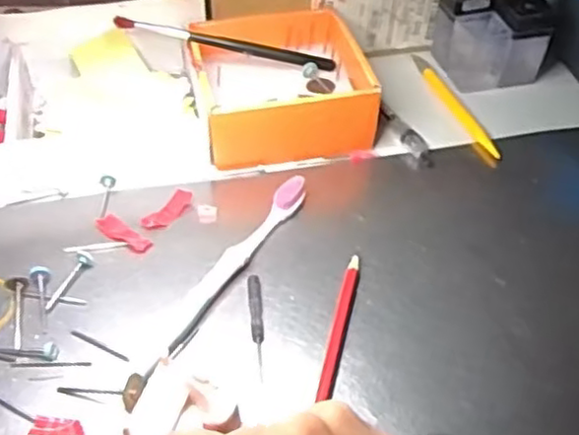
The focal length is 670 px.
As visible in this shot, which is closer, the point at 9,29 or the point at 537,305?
the point at 537,305

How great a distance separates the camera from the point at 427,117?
0.53m

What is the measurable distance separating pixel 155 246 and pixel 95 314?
0.200 feet

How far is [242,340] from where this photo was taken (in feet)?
1.22

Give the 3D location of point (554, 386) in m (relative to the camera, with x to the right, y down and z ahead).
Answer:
(0.139, 0.088, 0.355)

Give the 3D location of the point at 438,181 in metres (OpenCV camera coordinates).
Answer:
(0.104, -0.024, 0.479)

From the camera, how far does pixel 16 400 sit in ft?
1.13

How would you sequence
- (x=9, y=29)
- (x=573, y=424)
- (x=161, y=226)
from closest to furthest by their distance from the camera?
1. (x=573, y=424)
2. (x=161, y=226)
3. (x=9, y=29)

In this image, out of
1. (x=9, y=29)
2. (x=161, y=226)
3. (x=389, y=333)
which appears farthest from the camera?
(x=9, y=29)

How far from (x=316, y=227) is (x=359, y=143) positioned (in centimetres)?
8.6

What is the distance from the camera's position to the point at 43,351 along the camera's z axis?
35.8 cm

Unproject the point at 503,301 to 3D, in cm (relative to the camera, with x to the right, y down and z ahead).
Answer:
(12.6, 5.0, 40.0)

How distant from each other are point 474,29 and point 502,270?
23.0 cm

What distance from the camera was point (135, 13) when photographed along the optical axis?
54.7cm

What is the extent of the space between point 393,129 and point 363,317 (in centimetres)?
18.3

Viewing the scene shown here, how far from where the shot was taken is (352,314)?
38.5 cm

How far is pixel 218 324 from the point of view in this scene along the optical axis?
0.38 m

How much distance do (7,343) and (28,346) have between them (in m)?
0.01

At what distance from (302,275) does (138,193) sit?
0.473 feet

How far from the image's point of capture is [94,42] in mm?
546

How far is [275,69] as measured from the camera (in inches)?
20.55

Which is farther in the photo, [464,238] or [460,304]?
[464,238]

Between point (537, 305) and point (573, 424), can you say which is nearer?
point (573, 424)
